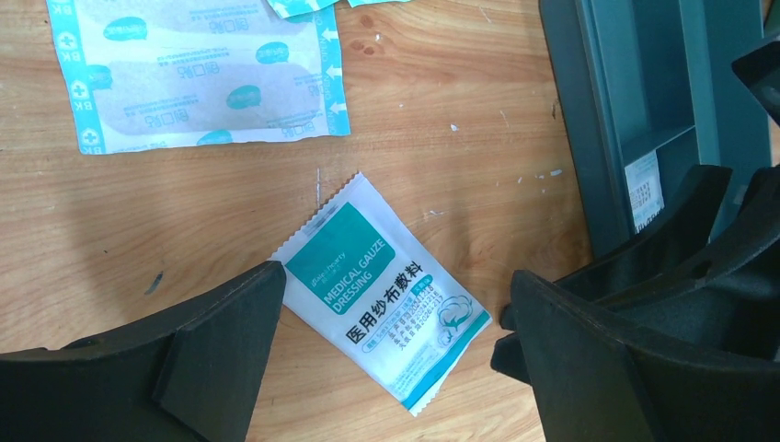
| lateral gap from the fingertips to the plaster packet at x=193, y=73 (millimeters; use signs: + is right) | -68 |
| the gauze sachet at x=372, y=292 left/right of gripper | left |
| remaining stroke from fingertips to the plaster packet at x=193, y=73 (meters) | 0.04 |
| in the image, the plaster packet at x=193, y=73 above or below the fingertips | above |
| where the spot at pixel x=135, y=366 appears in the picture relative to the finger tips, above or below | below |
